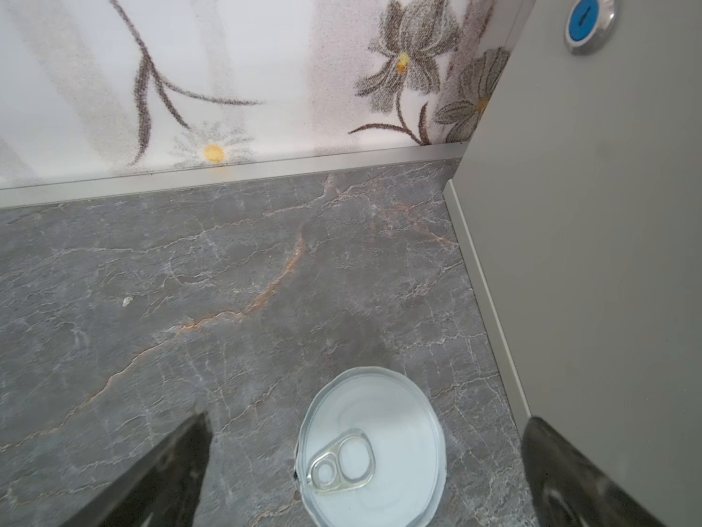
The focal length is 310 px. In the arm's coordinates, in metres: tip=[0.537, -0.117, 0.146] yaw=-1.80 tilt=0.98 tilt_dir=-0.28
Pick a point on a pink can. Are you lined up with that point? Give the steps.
Pink can: pixel (374, 449)
Spot straight below the gripper: (348, 434)
Offset right in the picture ~ 0.013 m
Offset up in the picture ~ -0.006 m
Picture right, in the arm's axes = (cos(yaw), sin(yaw)) = (cos(-1.80), sin(-1.80)) = (-0.227, -0.974)
Picture up, in the arm's axes = (-sin(yaw), cos(yaw)) = (0.974, -0.227)
Move = offset right * picture right + offset up * picture up = 0.013 * (-0.227, -0.974) + (-0.006) * (0.974, -0.227) = (-0.009, -0.011) m
New position = tip + move = (0.537, -0.117) + (-0.009, -0.011) = (0.528, -0.128) m
Distance to move = sqrt((-0.009)**2 + (-0.011)**2) = 0.014 m
Lined up (within 0.02 m)? 0.014 < 0.02, so yes
